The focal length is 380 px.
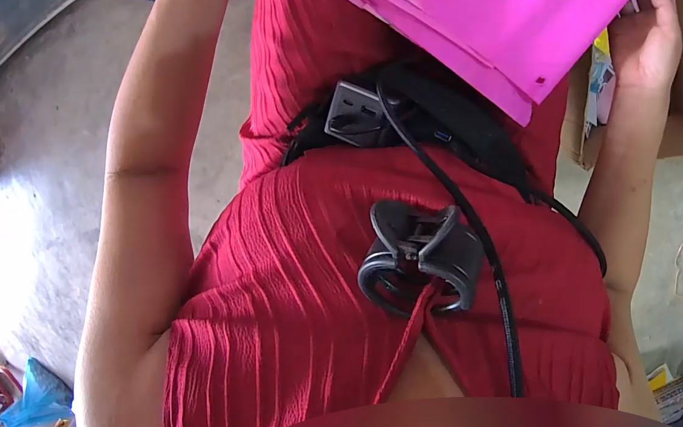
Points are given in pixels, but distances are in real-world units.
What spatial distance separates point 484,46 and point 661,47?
16.9 cm

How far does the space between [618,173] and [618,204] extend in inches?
1.19

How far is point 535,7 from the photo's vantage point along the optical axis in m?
0.243

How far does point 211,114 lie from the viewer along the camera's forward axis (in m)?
0.778

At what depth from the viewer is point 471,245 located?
15.2 centimetres

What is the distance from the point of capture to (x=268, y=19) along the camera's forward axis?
12.49 inches

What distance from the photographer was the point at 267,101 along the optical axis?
0.348 m

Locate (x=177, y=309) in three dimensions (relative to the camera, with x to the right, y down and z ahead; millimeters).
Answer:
(-98, 54, 200)

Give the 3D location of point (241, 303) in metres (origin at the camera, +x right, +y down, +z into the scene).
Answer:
(-0.050, 0.043, 0.177)

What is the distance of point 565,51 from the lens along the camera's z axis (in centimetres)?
25.4

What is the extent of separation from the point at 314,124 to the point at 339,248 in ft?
0.531

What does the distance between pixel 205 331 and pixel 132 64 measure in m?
0.207

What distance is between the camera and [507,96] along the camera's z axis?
0.291 metres

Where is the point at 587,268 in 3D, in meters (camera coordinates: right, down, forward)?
(0.145, 0.035, 0.190)

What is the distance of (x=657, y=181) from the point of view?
2.327 feet

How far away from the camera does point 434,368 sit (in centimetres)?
15.1

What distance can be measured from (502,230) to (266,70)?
263 mm
